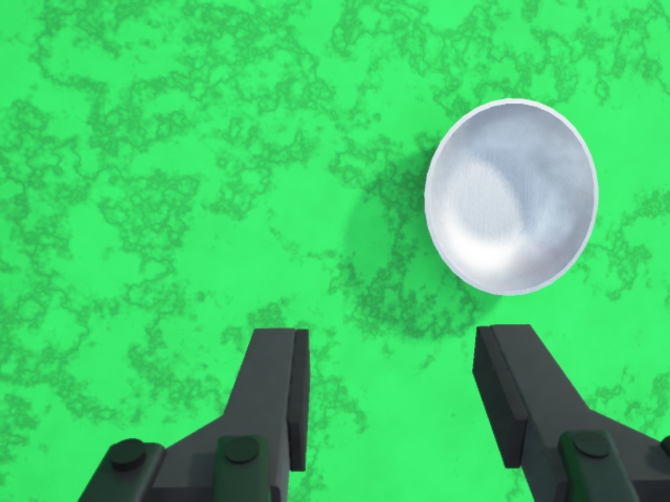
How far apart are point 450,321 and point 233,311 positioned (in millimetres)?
147

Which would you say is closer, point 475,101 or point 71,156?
point 71,156

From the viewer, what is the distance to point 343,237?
384 millimetres

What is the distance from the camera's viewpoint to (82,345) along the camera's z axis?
0.347 meters

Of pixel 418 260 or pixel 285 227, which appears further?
pixel 418 260

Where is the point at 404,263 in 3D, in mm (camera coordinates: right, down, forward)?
(46, 8, 397)

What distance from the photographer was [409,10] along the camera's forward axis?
384mm

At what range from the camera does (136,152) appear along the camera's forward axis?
346 mm

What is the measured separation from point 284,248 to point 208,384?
0.095 m

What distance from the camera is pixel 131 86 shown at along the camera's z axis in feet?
1.124

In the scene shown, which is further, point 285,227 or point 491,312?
point 491,312

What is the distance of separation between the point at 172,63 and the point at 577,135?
256 millimetres

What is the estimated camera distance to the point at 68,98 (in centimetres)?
33.4

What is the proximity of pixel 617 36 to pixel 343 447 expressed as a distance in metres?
0.343

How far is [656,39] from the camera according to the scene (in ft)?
1.431

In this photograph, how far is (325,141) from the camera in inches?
14.80

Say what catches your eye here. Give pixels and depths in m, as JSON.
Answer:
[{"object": "bowl", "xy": [511, 197], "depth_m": 0.410}]

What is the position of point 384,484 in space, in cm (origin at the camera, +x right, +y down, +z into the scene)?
(3.4, 15.8, 40.6)
